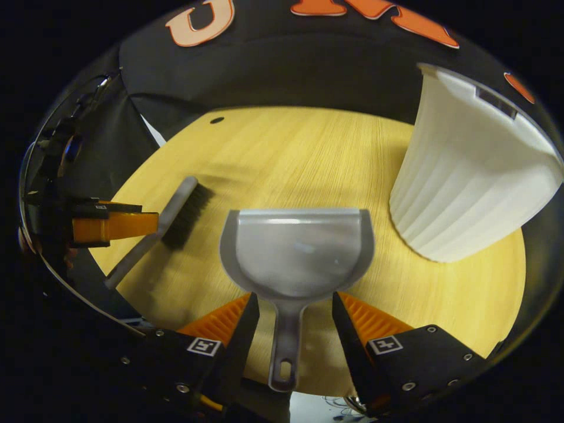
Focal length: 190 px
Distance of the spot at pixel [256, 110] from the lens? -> 49.6 centimetres
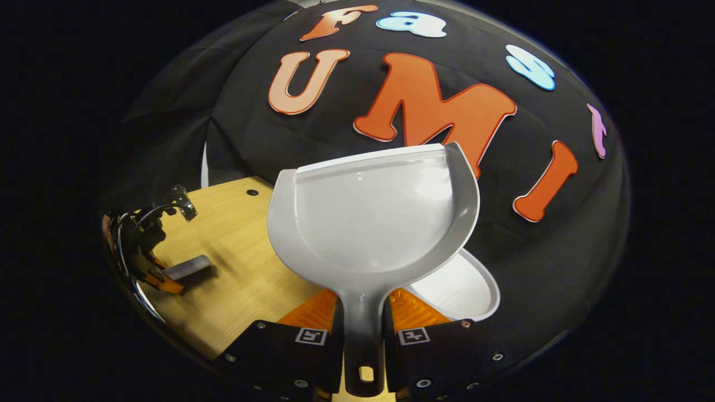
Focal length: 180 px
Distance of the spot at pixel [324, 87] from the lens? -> 42.7 centimetres
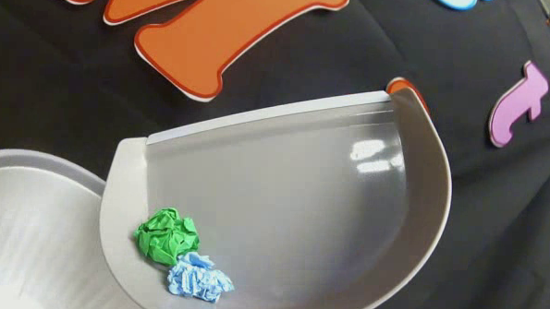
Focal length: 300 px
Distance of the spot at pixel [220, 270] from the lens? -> 15.4 centimetres
